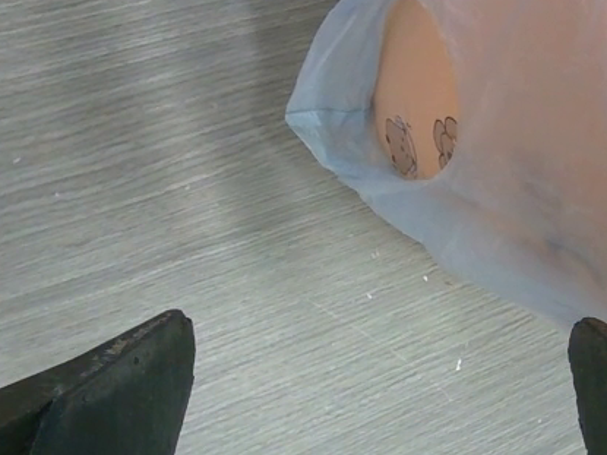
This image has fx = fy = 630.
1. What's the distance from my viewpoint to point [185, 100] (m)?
~0.320 meters
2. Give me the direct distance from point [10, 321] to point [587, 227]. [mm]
~271 millimeters
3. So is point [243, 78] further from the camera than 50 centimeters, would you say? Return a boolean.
false
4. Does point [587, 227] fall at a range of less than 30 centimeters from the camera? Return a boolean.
true
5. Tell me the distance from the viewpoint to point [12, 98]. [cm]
~30.5 centimeters
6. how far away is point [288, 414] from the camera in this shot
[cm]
~34.5 centimeters
